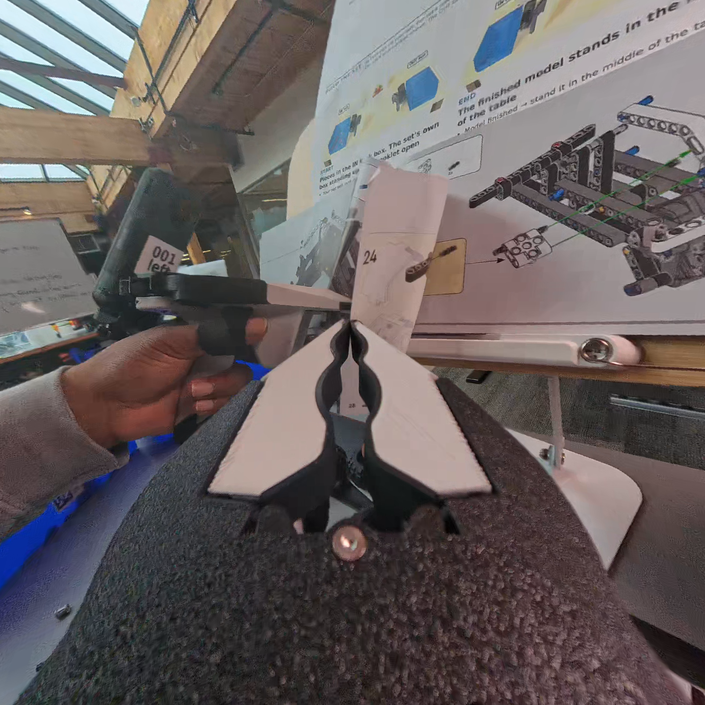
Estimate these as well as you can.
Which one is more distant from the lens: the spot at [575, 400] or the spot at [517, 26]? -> spot at [575, 400]
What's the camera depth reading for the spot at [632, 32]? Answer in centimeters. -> 13.9
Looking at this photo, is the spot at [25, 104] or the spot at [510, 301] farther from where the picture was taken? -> spot at [25, 104]
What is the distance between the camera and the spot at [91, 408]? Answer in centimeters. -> 18.9
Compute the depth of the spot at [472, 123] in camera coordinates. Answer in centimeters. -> 18.8
